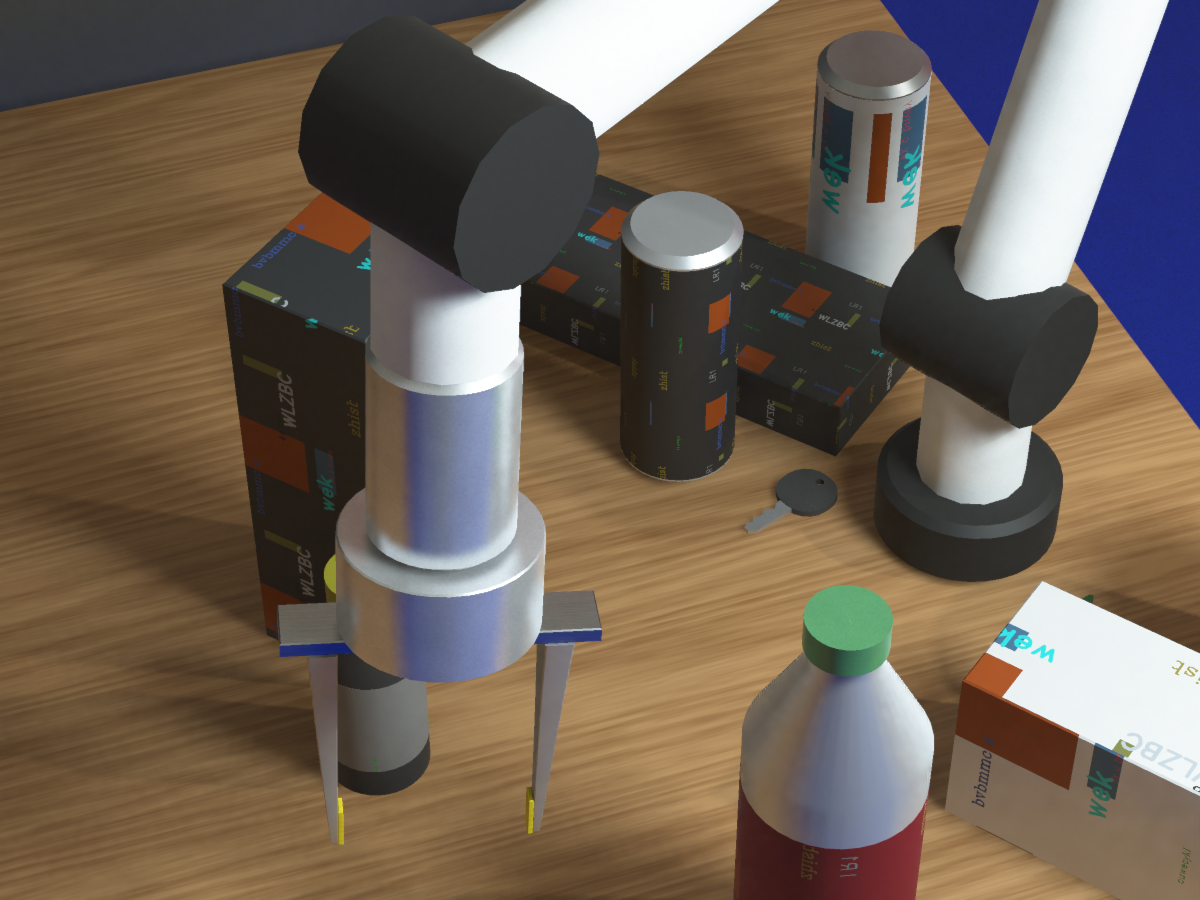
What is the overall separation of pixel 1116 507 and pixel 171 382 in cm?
44.8

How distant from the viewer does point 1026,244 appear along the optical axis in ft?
3.651

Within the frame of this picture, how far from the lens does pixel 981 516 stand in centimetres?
119.0

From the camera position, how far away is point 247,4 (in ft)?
5.017

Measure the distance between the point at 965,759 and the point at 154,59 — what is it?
686 mm

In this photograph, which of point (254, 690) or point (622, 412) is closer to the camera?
point (254, 690)

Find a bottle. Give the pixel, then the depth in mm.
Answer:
(834,765), 931 mm

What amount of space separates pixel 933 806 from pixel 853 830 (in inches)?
7.16

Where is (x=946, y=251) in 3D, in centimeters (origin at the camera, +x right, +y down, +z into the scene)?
(14.5, -8.3, 114.3)

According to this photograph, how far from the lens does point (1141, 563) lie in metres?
1.218

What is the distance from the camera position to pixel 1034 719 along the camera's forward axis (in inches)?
41.30

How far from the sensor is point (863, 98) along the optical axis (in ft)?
4.109

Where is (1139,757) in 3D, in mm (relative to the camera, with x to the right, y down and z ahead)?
(204, 116, 1031)

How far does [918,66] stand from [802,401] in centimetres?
16.4

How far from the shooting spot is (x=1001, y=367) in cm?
111.9

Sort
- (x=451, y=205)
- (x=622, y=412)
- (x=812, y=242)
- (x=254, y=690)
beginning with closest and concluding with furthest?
1. (x=451, y=205)
2. (x=254, y=690)
3. (x=622, y=412)
4. (x=812, y=242)

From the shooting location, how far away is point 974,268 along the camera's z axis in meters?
1.126

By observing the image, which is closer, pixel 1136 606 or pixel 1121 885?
pixel 1121 885
